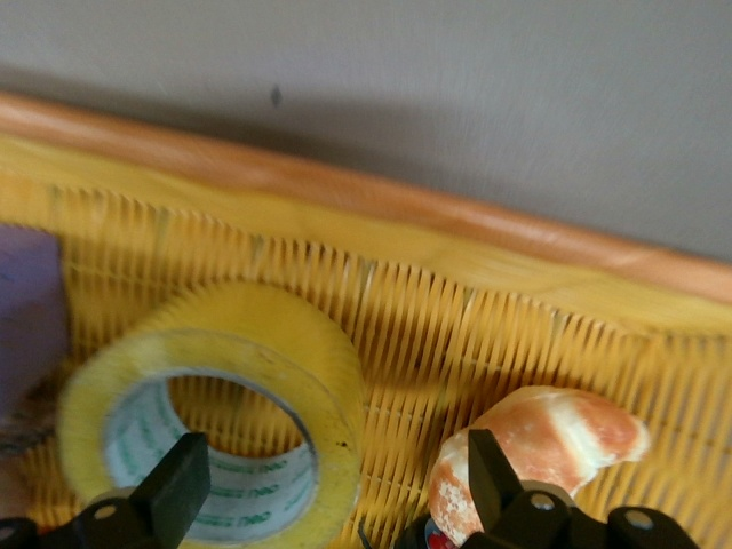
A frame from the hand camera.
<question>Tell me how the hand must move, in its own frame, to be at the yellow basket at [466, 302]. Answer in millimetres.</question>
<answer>Right: 51 millimetres / up: 47 millimetres / forward: 23 millimetres.</answer>
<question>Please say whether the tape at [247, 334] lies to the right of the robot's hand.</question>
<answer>No.</answer>
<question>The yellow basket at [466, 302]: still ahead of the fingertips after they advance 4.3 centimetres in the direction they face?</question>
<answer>No.</answer>
